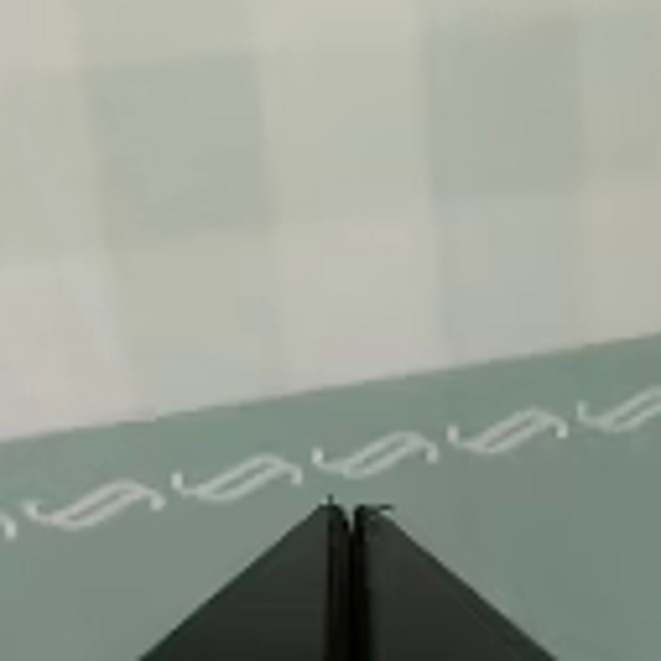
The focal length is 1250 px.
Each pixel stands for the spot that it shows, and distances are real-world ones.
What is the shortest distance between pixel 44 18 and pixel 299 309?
9.0cm

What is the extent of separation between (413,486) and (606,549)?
0.058 m

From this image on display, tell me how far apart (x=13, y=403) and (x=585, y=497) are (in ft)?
0.491

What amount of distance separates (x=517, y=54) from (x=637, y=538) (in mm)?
133

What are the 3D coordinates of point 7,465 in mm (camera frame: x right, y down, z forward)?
(-77, 32, 301)

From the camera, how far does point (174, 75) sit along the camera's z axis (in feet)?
0.964

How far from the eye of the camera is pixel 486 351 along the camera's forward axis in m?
0.320

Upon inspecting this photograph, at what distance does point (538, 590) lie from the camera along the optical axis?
1.092 ft

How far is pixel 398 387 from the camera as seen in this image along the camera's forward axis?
0.317m

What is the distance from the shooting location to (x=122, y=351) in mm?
302

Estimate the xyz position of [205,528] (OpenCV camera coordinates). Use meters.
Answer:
(-0.031, 0.049, 0.313)

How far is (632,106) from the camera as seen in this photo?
317 millimetres

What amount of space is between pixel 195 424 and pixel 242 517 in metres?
0.027

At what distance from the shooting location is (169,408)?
12.06 inches

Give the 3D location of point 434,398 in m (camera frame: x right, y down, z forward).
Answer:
(0.027, 0.017, 0.319)

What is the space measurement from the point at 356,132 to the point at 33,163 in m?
0.076

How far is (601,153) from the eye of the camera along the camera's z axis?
31.7 cm

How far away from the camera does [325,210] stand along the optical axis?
306mm
